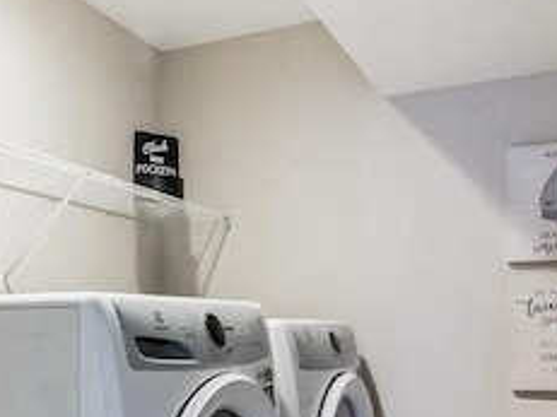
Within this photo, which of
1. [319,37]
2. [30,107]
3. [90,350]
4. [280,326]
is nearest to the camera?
[90,350]

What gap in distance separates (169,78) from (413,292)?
53.6 inches

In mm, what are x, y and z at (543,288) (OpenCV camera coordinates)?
(821, 266, 2341)

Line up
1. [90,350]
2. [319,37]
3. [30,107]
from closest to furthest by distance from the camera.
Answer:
[90,350]
[30,107]
[319,37]

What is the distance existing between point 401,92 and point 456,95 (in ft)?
0.60

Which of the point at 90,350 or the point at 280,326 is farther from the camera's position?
the point at 280,326

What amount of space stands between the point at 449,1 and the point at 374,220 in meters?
0.85

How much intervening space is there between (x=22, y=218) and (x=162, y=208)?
2.15 feet

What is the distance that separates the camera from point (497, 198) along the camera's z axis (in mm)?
2456

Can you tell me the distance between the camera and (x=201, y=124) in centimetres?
295

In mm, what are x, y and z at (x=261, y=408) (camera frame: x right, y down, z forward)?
(-37, 432, 1479)

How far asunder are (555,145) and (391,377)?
90cm

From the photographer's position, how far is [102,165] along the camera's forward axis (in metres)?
2.63

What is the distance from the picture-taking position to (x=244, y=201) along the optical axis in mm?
2806

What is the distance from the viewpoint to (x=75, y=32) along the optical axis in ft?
8.39

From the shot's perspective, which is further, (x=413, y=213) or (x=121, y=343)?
(x=413, y=213)

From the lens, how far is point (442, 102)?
2592 mm

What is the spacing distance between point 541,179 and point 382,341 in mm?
718

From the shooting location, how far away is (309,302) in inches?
104

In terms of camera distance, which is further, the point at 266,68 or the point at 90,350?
the point at 266,68

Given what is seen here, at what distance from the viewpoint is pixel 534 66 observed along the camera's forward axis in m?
2.43

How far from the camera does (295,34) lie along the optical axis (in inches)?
112

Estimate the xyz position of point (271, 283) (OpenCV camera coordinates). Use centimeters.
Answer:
(-3, 29, 271)
